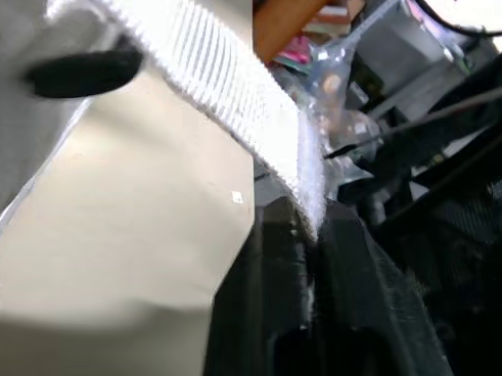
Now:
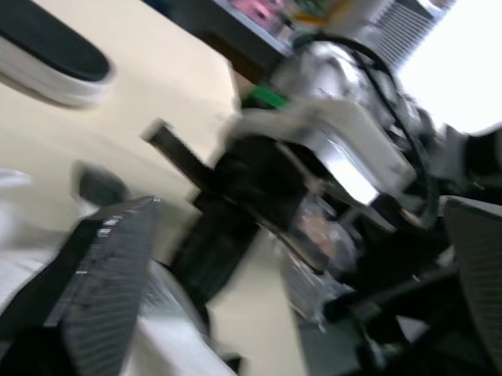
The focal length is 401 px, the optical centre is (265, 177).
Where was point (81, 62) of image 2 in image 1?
out of view
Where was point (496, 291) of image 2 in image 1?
on the gripper
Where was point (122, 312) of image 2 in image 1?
on the gripper
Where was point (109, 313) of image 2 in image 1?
on the gripper
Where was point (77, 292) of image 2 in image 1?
on the gripper
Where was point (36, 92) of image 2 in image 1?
out of view
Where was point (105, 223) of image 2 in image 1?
on the gripper
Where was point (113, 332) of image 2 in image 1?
on the gripper
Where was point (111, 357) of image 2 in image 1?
on the gripper
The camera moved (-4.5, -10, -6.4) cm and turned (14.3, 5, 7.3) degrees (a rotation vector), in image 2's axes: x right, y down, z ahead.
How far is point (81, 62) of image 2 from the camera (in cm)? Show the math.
In image 1: out of view, so can't triangulate
Depth: about 30.9 cm
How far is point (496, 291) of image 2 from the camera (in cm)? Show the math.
In image 1: it moves with the camera, so can't triangulate
Depth: about 7.8 cm
